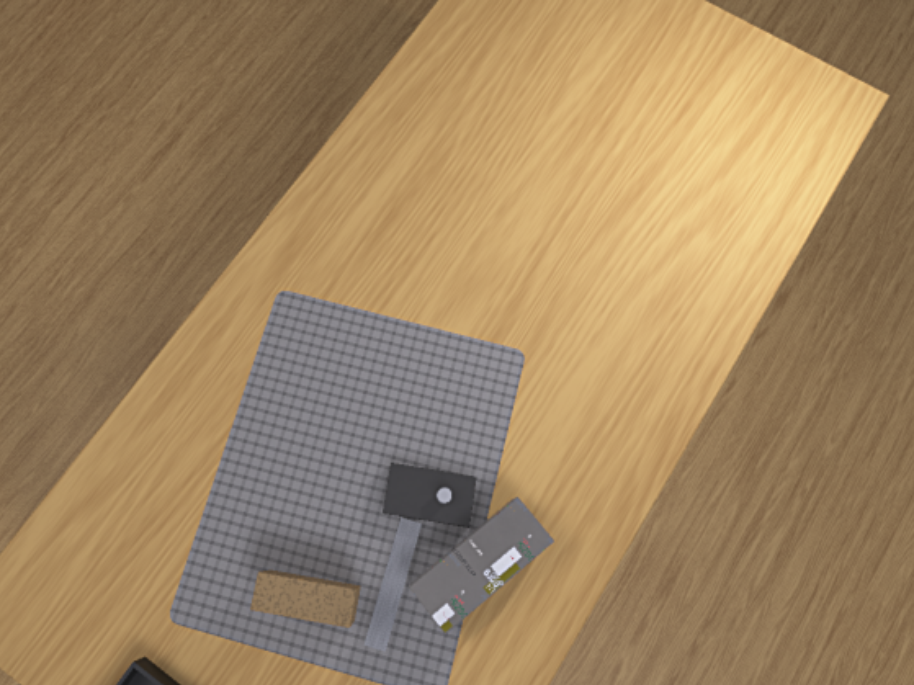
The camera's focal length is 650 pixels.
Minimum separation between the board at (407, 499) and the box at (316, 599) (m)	0.073
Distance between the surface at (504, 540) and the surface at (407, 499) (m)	0.102
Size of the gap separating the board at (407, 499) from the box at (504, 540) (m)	0.006
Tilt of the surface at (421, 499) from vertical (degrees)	90
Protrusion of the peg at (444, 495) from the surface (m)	0.011
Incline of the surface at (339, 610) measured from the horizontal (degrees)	0
